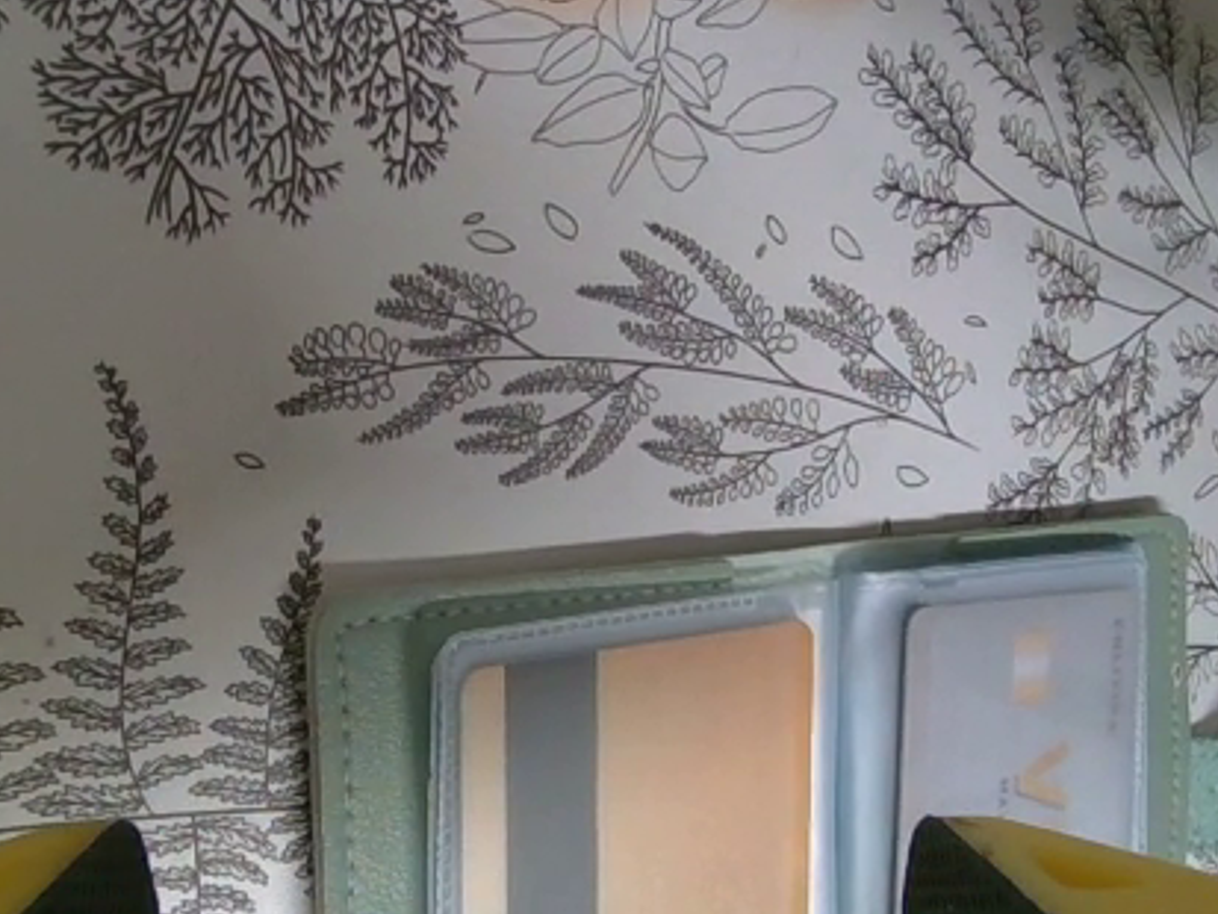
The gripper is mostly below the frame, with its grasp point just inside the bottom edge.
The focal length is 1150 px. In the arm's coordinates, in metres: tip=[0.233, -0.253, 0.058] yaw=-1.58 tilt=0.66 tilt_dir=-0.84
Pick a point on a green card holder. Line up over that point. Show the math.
Green card holder: pixel (381, 865)
Going straight down, the gripper lands at: (346, 751)
Offset right in the picture ≈ 0.004 m
Offset up in the picture ≈ -0.014 m
Picture right, in the arm's axes = (cos(yaw), sin(yaw)) = (cos(-1.58), sin(-1.58)) = (-0.009, -1.000)
Picture up, in the arm's axes = (-sin(yaw), cos(yaw)) = (1.000, -0.009)
Move = offset right · picture right + offset up · picture up = 0.004 · (-0.009, -1.000) + (-0.014) · (1.000, -0.009) = (-0.014, -0.004) m
Goal = tip + move = (0.233, -0.253) + (-0.014, -0.004) = (0.219, -0.257) m
Distance to move = √((-0.014)² + (-0.004)²) = 0.015 m
Already lined up (within 0.02 m)? 0.015 < 0.02, so yes
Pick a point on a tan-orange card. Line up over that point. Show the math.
Tan-orange card: pixel (703, 865)
Going straight down, the gripper lands at: (346, 751)
Offset right in the picture ≈ 0.047 m
Offset up in the picture ≈ -0.022 m
Picture right, in the arm's axes = (cos(yaw), sin(yaw)) = (cos(-1.58), sin(-1.58)) = (-0.009, -1.000)
Picture up, in the arm's axes = (-sin(yaw), cos(yaw)) = (1.000, -0.009)
Move = offset right · picture right + offset up · picture up = 0.047 · (-0.009, -1.000) + (-0.022) · (1.000, -0.009) = (-0.022, -0.047) m
Goal = tip + move = (0.233, -0.253) + (-0.022, -0.047) = (0.211, -0.300) m
Distance to move = √((-0.022)² + (-0.047)²) = 0.052 m
Already lined up (within 0.02 m)? 0.052 ≥ 0.02, so no
